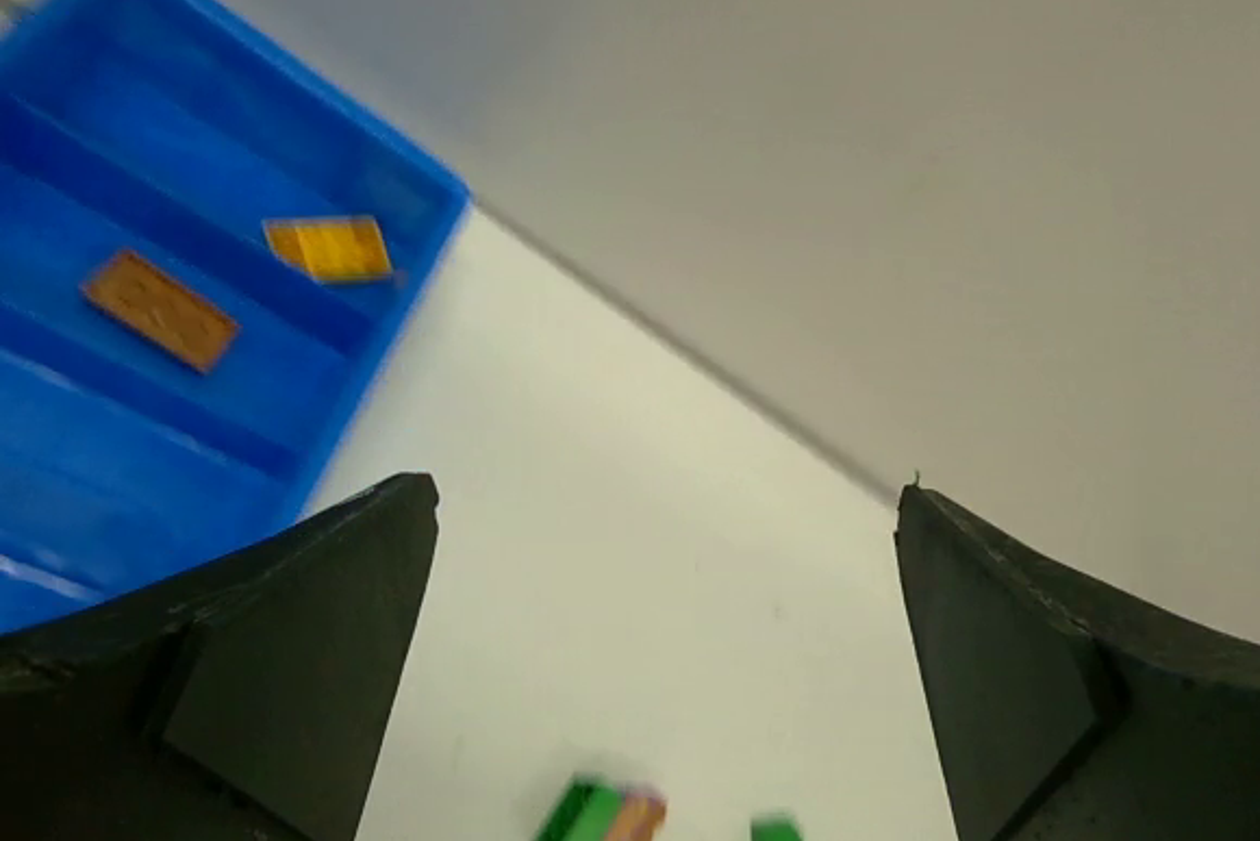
The brown lego near (133, 290) is roughly 0.030 meters across.
